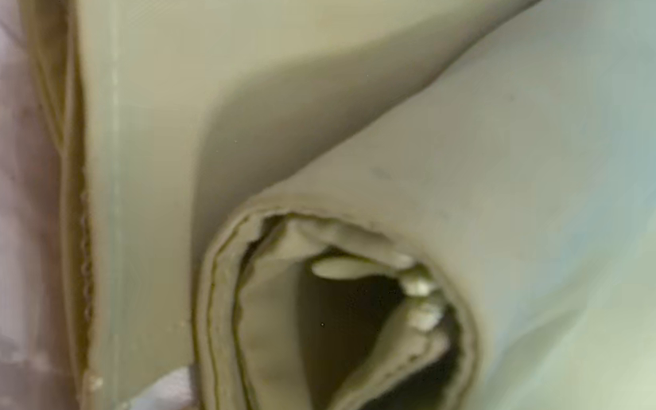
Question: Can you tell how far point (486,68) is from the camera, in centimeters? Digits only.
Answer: 12.4

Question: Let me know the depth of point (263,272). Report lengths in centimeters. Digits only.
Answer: 9.7

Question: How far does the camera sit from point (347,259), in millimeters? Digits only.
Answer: 93

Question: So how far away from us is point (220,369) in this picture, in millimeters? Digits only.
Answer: 97

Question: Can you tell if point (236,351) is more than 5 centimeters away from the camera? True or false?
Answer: true

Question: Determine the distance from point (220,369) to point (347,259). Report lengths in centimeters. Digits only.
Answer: 2.9

